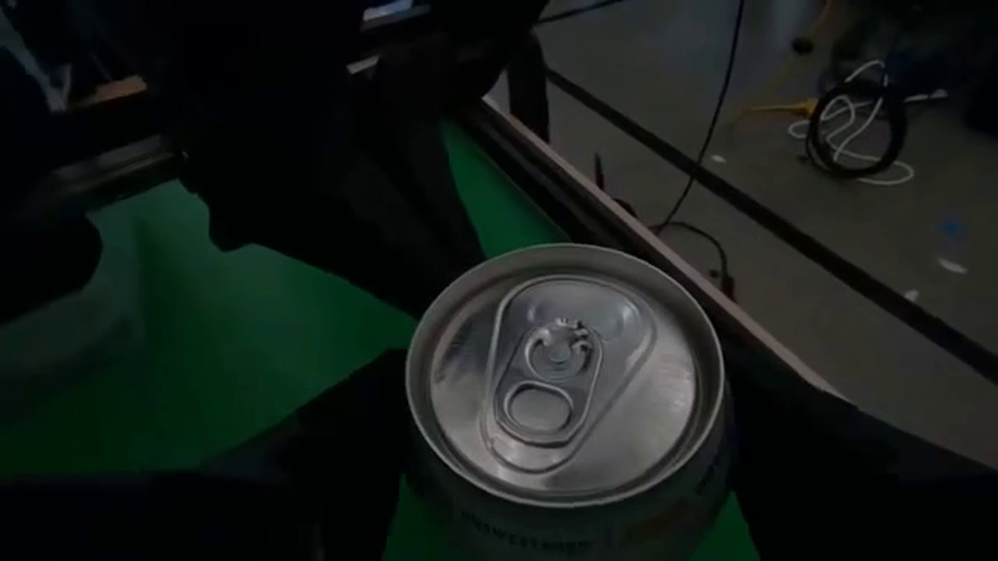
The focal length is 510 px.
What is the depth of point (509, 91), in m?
0.43
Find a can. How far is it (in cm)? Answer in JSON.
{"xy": [566, 391], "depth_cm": 8.8}
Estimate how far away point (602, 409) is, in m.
0.09
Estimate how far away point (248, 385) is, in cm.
24.7
